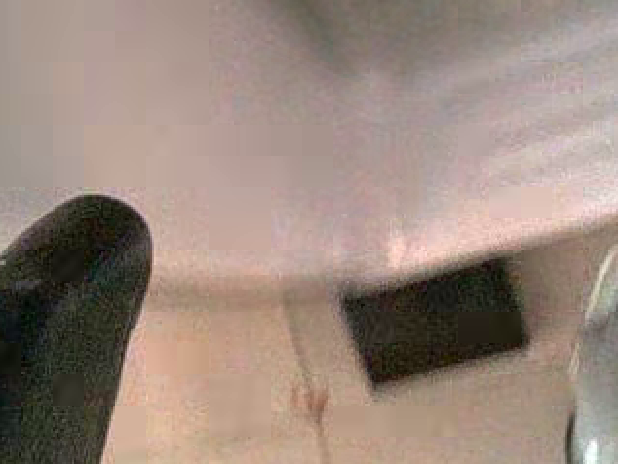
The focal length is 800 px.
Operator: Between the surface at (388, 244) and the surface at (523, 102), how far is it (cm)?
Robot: approx. 11.3 cm
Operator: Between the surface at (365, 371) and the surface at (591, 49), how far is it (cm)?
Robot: approx. 28.9 cm
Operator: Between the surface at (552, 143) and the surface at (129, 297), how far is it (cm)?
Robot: approx. 39.4 cm
